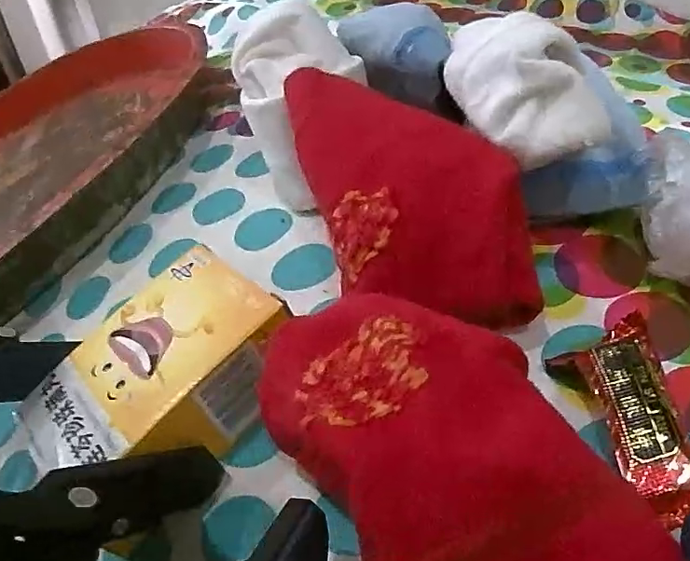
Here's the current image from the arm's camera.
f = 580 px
Point (269, 220) is it farther from camera than point (418, 266)?
Yes.

Between point (338, 154) and point (19, 237), which is further from where the shot was taken? Tell me briefly.
Point (19, 237).

Distance between point (338, 154) and point (19, 237) please
[cm] Round it. Tell me briefly.
Roughly 15 centimetres.

i need the depth for point (689, 218)
[cm] Round it. Tell me briefly.
Depth: 14 centimetres.

Between point (222, 148) and point (25, 474), which is nearer the lens? Answer in a sentence.
That's point (25, 474).

